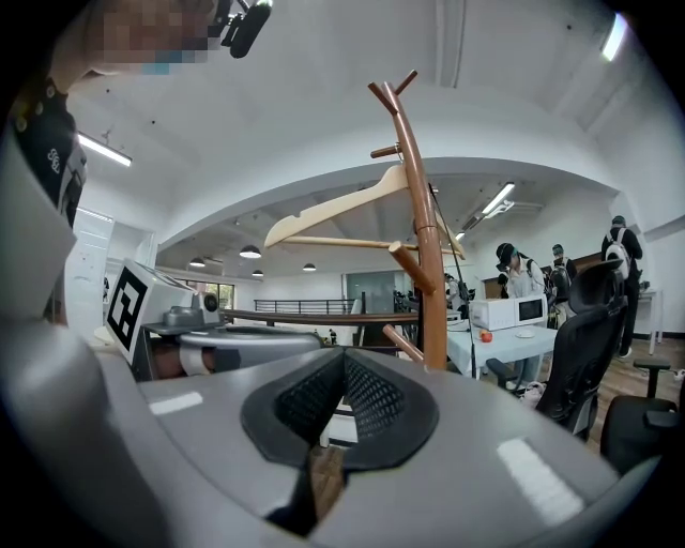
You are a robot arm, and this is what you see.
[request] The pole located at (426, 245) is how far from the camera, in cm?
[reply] 21.5
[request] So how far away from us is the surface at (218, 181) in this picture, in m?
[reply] 1.679
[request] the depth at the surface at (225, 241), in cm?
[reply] 511.7
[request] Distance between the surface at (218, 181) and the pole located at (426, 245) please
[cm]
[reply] 262.8
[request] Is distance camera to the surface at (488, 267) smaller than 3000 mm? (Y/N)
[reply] N
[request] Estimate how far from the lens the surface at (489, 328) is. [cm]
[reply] 102.0
